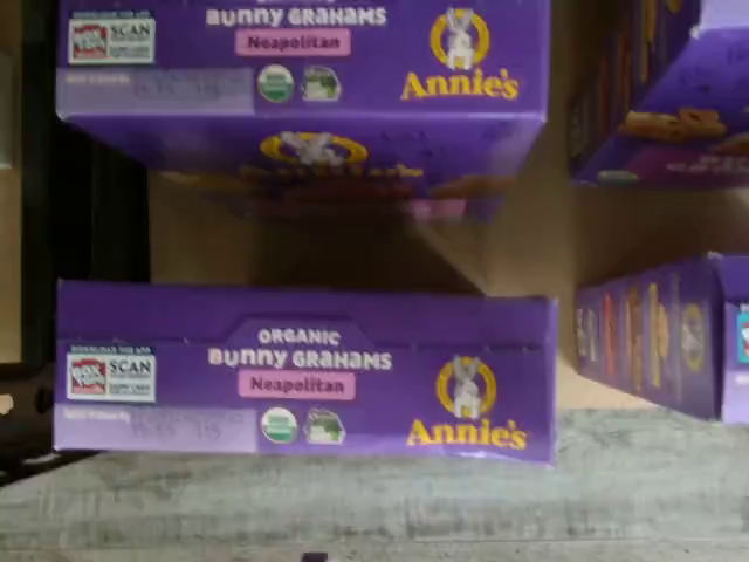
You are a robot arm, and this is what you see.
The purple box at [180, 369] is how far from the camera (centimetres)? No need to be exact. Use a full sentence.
Relative to the camera, the purple box at [180, 369] sits at a depth of 19 centimetres.
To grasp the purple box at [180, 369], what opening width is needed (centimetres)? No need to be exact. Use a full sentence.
For the purple box at [180, 369], the width is 4 centimetres.
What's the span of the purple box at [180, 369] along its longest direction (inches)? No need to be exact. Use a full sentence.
The longest measurement of the purple box at [180, 369] is around 5 inches.
